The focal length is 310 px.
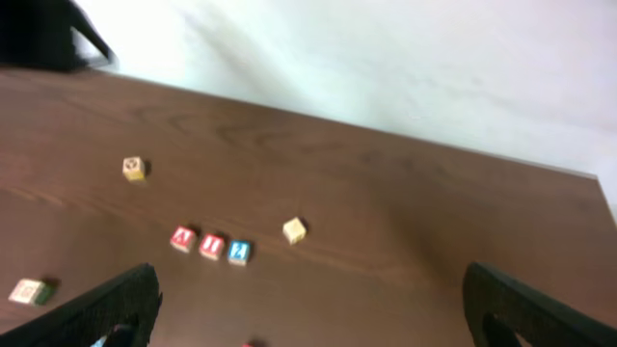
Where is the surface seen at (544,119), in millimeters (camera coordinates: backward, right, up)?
(-661, 509, 113)

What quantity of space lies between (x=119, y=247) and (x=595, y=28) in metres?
0.886

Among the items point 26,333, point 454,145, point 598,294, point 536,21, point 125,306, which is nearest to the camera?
point 26,333

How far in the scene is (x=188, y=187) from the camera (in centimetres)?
62.6

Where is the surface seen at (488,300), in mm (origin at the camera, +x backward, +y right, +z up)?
(-78, 46, -32)

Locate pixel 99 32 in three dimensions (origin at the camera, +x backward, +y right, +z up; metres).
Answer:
(-0.741, -0.493, 0.334)

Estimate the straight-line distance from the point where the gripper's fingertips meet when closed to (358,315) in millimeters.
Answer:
481

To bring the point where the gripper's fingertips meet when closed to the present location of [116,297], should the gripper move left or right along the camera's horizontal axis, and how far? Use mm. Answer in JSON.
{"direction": "left", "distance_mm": 48}

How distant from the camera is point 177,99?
0.756 m

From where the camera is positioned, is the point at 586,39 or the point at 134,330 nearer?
the point at 134,330

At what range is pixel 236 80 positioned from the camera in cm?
76.6

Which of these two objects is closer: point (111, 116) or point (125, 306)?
point (125, 306)

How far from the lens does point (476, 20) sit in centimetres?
54.0

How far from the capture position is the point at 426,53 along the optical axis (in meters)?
0.607

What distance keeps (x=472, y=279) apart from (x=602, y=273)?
748 mm

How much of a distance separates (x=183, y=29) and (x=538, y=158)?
87.8 cm

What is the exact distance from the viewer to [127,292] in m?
0.083

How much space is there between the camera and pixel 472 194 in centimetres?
67.4

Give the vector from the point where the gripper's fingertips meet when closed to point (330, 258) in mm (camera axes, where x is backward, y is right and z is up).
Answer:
(-476, 45, -124)

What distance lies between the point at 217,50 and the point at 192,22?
0.075m

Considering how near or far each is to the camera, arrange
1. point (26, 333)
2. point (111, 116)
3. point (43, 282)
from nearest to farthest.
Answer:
point (26, 333), point (43, 282), point (111, 116)

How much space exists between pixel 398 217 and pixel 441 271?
0.124m

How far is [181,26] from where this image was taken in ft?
2.236

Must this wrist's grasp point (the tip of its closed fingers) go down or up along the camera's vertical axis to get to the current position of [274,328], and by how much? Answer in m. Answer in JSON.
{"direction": "down", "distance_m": 0.216}

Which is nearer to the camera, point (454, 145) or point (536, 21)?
point (536, 21)

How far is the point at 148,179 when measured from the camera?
2.054 ft

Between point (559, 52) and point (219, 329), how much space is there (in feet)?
2.461
